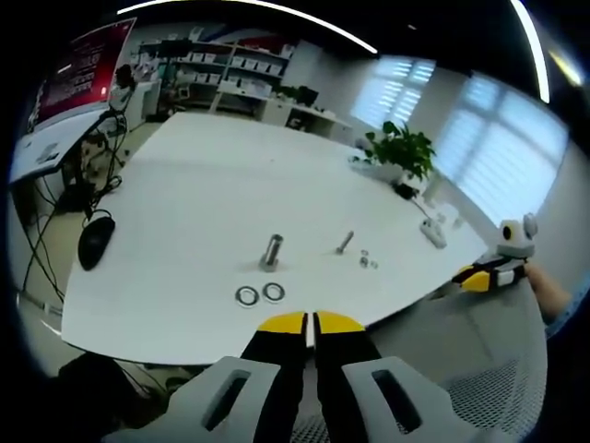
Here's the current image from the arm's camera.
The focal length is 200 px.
How far does the camera sit from the fat stud @ [270, 251]?
1: 3.5 centimetres
2: 30.2 centimetres
3: 7.2 centimetres
4: 14.7 centimetres
2
Point [181, 348] — depth?
1: 3.2 centimetres
2: 17.2 centimetres
3: 5.6 centimetres
4: 9.8 centimetres
2
Roughly how far is point [401, 83] from the fat stud @ [270, 251] in the actual scene?
1: 388.3 centimetres
2: 598.0 centimetres
1
How far into the scene is point [322, 140], counting from the camera?
1: 238.9 centimetres
2: 124.2 centimetres
2
how far point [391, 251] from point [300, 182]
1: 19.4 centimetres
2: 35.2 centimetres
2
